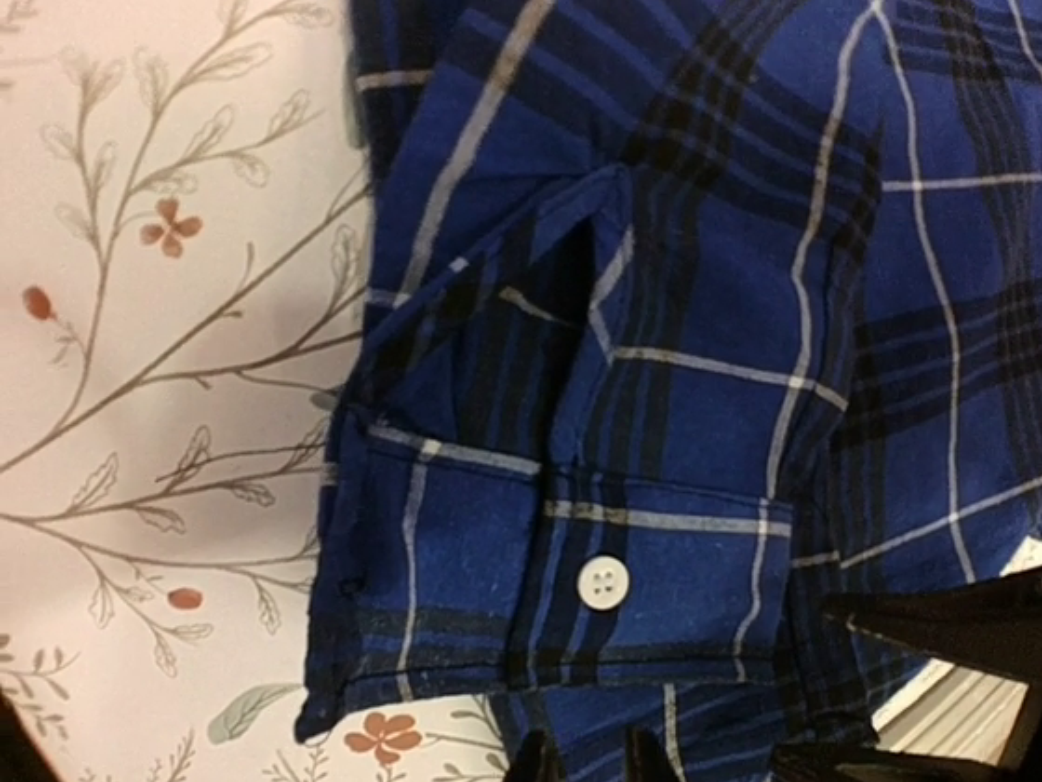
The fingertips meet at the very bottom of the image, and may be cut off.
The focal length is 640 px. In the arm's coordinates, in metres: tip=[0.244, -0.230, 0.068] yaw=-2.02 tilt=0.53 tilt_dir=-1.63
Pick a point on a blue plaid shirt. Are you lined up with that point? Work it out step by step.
Blue plaid shirt: pixel (771, 296)
Spot straight below the gripper: (483, 613)
Offset right in the image ≈ 0.081 m
Offset up in the image ≈ 0.068 m
Image right, in the arm's axes = (cos(yaw), sin(yaw)) = (cos(-2.02), sin(-2.02)) = (-0.434, -0.901)
Image up, in the arm's axes = (-sin(yaw), cos(yaw)) = (0.901, -0.434)
Move = offset right · image right + offset up · image up = 0.081 · (-0.434, -0.901) + 0.068 · (0.901, -0.434) = (0.026, -0.102) m
Goal = tip + move = (0.244, -0.230) + (0.026, -0.102) = (0.270, -0.332) m
Length of the move = √(0.026² + (-0.102)²) = 0.105 m
Lined up (within 0.02 m)? 0.105 ≥ 0.02, so no
